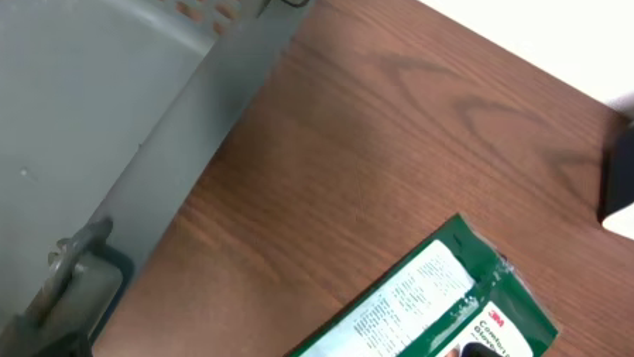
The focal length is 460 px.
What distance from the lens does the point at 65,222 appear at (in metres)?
0.34

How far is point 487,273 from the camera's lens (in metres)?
0.43

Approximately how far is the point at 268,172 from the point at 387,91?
0.515 feet

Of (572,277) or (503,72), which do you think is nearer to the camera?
(572,277)

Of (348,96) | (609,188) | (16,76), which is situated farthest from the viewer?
(609,188)

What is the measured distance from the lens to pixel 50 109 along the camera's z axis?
0.36 m

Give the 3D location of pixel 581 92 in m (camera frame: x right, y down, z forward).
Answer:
(0.296, -0.096, 0.556)

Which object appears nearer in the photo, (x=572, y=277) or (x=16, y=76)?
(x=16, y=76)

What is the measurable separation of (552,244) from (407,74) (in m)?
0.22

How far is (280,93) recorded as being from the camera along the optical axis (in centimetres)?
44.6

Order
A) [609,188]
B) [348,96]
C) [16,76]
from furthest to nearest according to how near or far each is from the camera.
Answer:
[609,188] → [348,96] → [16,76]

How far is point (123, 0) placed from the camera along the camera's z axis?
403mm

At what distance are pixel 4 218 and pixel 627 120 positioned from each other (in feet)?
2.10

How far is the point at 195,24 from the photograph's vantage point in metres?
0.40

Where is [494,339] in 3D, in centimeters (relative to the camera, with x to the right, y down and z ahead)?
(15.0, 13.7, 40.0)

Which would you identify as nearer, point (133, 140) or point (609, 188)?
point (133, 140)

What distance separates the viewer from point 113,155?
1.191ft

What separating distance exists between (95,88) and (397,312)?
0.32m

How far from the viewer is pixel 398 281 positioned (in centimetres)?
40.6

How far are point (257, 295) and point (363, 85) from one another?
0.775 feet

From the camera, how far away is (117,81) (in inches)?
15.11

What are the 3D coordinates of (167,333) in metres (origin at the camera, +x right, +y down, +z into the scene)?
(-0.118, 0.122, 0.343)

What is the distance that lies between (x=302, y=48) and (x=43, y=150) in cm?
26.2
